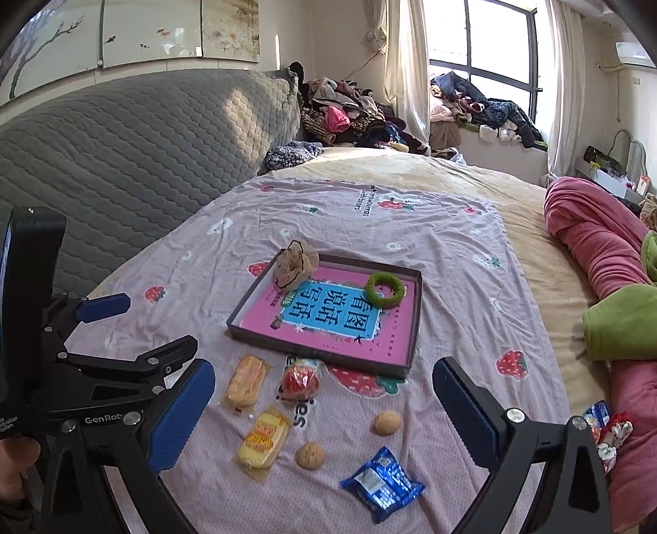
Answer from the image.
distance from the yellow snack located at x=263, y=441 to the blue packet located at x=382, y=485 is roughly 0.144 metres
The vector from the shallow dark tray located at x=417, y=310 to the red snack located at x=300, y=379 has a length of 0.242 metres.
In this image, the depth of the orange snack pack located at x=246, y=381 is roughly 0.324 metres.
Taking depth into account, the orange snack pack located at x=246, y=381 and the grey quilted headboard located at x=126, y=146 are 0.784 metres apart.
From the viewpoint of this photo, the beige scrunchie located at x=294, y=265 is 0.528 metres away.
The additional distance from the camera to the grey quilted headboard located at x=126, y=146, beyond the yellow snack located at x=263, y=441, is 0.326 metres.
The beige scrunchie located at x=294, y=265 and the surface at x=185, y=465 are 0.408 metres apart.
